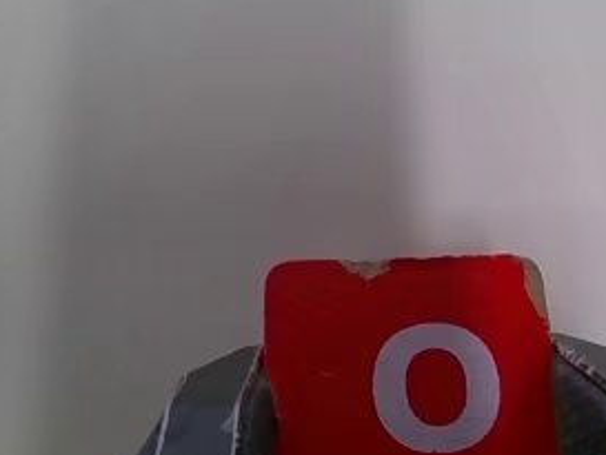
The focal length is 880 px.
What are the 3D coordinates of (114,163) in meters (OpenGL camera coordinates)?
(-0.027, 0.009, -0.129)

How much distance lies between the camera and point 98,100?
133 mm

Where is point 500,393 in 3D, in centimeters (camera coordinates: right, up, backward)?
(2.1, -1.8, -9.0)

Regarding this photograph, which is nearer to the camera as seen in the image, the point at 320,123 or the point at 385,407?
the point at 385,407

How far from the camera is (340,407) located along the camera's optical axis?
92 millimetres

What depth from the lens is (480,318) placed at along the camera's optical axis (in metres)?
0.094

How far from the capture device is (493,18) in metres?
0.132

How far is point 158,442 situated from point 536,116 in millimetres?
78

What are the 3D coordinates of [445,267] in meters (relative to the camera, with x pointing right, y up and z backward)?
(0.016, -0.005, -0.096)

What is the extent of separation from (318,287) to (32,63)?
0.065 m

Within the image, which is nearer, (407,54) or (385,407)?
(385,407)

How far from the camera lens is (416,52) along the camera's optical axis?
13.1cm

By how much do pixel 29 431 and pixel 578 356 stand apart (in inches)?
2.86

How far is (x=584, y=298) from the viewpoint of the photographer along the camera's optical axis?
116 mm

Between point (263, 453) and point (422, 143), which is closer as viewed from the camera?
point (263, 453)

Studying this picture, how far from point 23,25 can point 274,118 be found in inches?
1.66

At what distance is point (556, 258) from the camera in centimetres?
11.9

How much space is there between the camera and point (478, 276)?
0.096 metres

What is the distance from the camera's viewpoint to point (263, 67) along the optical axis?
0.133m

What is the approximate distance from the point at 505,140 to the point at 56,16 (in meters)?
0.070
